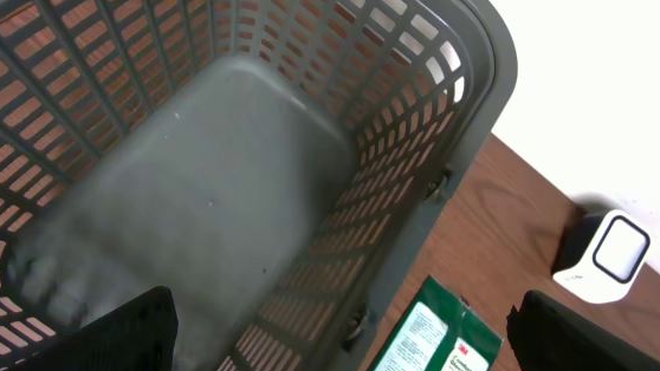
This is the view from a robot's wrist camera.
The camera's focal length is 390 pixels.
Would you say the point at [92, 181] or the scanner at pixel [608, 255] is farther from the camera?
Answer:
The scanner at pixel [608, 255] lies farther out.
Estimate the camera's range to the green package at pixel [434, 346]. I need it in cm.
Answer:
Around 48.2 cm.
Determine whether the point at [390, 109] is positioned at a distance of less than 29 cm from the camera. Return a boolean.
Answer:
False
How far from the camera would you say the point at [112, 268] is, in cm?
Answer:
I'd estimate 40.7 cm.
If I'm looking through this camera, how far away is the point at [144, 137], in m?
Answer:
About 0.445 m.
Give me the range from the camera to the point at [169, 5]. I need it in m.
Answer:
0.346 m.
